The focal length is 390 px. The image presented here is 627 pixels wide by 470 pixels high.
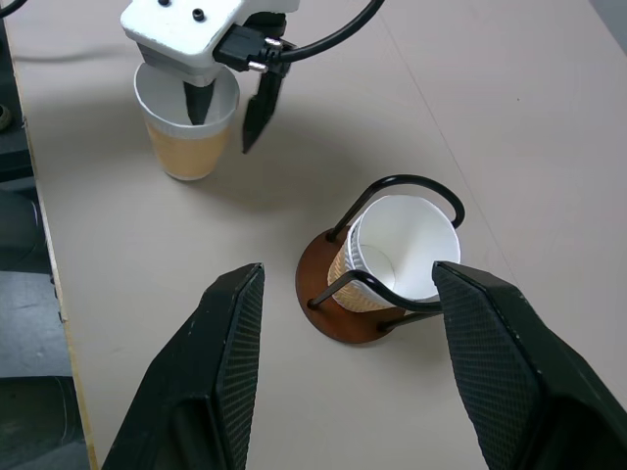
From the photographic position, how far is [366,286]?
247mm

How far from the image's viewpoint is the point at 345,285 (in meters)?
0.25

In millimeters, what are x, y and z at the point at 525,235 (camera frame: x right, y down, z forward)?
(232, 0, 412)

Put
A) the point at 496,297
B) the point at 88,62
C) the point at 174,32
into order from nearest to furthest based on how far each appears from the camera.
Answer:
1. the point at 496,297
2. the point at 174,32
3. the point at 88,62

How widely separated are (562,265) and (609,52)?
0.37 m

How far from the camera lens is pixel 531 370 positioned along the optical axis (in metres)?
0.06

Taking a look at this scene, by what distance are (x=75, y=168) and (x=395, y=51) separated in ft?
1.19

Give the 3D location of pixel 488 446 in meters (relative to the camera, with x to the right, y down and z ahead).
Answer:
(0.035, 0.041, 0.074)

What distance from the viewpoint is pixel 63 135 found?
333 millimetres

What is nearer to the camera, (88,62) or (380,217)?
(380,217)

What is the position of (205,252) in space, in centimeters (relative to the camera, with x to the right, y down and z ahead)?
(-8.7, 1.4, 32.8)

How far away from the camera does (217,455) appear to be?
0.211 feet

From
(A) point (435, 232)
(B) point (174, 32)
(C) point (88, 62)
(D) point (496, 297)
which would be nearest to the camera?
(D) point (496, 297)

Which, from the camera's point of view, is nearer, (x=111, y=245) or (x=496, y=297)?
(x=496, y=297)

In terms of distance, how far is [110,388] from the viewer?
0.28 metres

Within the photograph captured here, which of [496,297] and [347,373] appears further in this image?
[347,373]

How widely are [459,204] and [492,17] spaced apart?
40.6 cm

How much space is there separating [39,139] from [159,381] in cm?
35.2

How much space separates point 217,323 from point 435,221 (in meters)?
0.23

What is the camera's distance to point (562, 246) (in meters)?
0.42

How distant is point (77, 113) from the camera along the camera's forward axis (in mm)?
342

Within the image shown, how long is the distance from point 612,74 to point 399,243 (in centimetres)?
48.8

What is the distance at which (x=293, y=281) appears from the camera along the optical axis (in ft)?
1.10
